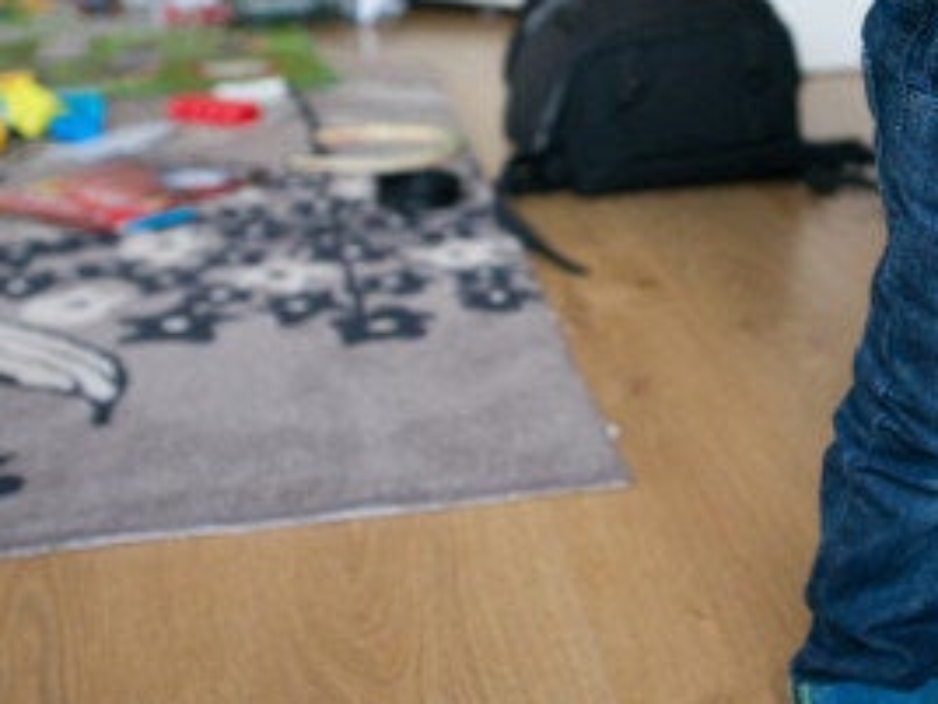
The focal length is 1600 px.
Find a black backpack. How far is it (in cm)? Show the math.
Position in the image: (656, 89)
Endpoints: (505, 71), (866, 152)
Apparent size = √((866 − 505)² + (152 − 71)²) = 370 px
Actual size ≈ 50.9 cm
Distance = focal length × actual size / apparent size = 1600 × 50.9 / 370 = 220.1 cm
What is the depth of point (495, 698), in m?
1.088
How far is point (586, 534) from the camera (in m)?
1.287
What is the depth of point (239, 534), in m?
1.277
